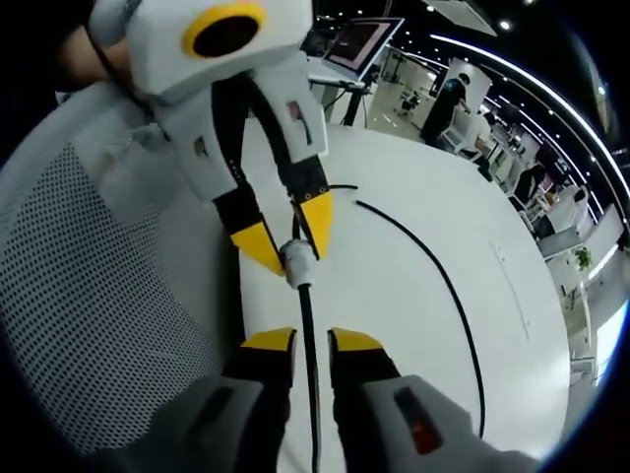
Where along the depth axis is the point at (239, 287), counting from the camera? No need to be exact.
Close to 23 cm.
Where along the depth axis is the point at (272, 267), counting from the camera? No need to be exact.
Close to 13 cm.
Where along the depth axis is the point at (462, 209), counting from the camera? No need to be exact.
Close to 45 cm.
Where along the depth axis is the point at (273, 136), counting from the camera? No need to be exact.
Close to 11 cm.
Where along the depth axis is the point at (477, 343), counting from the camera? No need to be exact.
Close to 23 cm.
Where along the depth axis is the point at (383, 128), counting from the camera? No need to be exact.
Close to 253 cm.
